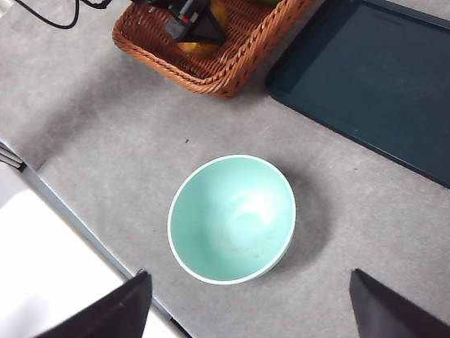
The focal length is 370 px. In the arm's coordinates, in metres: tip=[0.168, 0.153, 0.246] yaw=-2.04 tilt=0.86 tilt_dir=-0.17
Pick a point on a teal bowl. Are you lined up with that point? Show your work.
Teal bowl: pixel (232, 215)
Spot straight below the gripper: (334, 335)
Error right in the image ≈ -0.093 m
Error up in the image ≈ 0.118 m
Image right, in the arm's axes = (cos(yaw), sin(yaw)) = (cos(-2.04), sin(-2.04)) = (-0.452, -0.892)
Image up, in the arm's axes = (-sin(yaw), cos(yaw)) = (0.892, -0.452)
Move = error right * image right + error up * image up = -0.093 * (-0.452, -0.892) + 0.118 * (0.892, -0.452) = (0.147, 0.030) m
New position = tip + move = (0.168, 0.153) + (0.147, 0.030) = (0.315, 0.183) m
Distance to move = sqrt(0.147^2 + 0.030^2) = 0.150 m
Lined up (within 0.02 m)? 0.150 >= 0.02, so no
